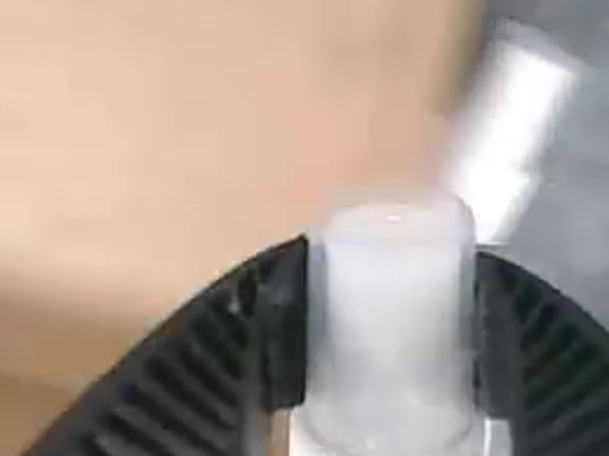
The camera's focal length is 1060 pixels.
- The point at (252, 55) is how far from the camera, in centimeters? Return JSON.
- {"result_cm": 20.9}
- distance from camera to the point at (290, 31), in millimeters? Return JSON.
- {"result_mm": 207}
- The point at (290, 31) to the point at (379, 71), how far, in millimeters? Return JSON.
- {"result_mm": 19}
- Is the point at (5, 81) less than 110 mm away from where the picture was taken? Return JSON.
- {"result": false}
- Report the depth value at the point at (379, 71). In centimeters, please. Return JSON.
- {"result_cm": 20.7}
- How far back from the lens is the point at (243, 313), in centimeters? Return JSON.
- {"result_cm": 12.2}
